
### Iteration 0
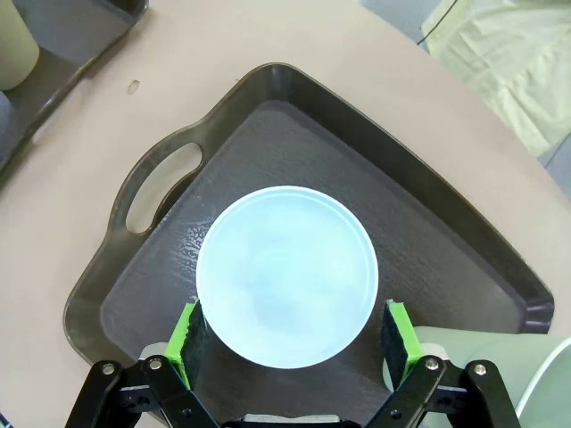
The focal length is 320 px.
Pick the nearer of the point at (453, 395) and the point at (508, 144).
I'd say the point at (453, 395).

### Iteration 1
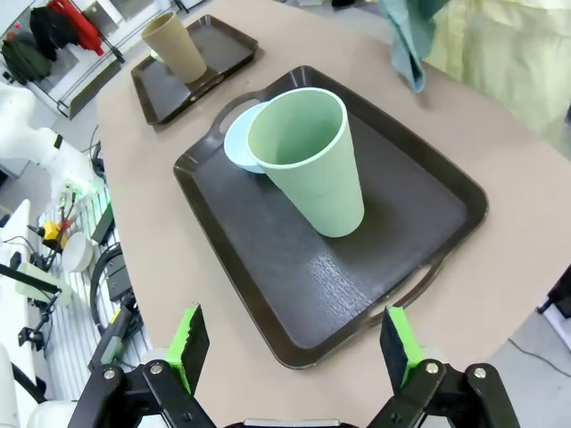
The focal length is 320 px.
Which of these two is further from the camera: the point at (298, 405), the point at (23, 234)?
The point at (23, 234), it's more distant.

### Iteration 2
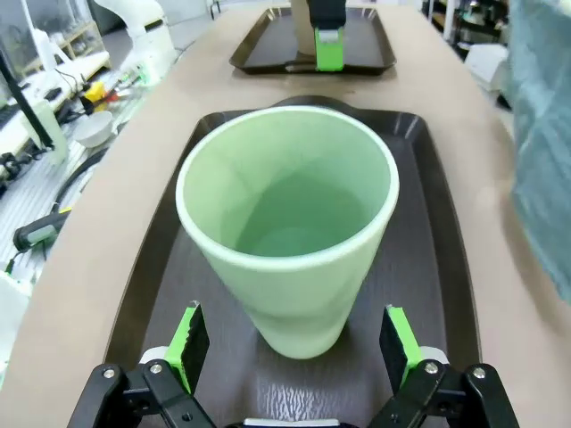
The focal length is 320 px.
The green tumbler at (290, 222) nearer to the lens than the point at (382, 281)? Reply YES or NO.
YES.
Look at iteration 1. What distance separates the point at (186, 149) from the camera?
Its depth is about 54.7 centimetres.
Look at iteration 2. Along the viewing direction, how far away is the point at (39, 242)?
49.7 centimetres or so.
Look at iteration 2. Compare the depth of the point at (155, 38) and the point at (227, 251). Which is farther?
The point at (155, 38) is further away.
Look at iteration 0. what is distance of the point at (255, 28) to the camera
The depth is 27.3 centimetres.
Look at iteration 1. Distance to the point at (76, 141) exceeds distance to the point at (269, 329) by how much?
The point at (76, 141) is 242.2 centimetres farther back.
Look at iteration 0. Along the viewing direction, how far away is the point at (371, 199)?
About 26.0 centimetres.
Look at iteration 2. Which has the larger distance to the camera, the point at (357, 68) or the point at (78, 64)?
Farther: the point at (78, 64)
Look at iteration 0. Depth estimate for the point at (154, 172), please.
The camera is 23.7 centimetres from the point at (154, 172).
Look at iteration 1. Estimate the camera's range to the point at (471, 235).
I'd say 31.4 centimetres.
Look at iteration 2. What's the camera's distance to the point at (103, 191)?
37.0 centimetres from the camera.
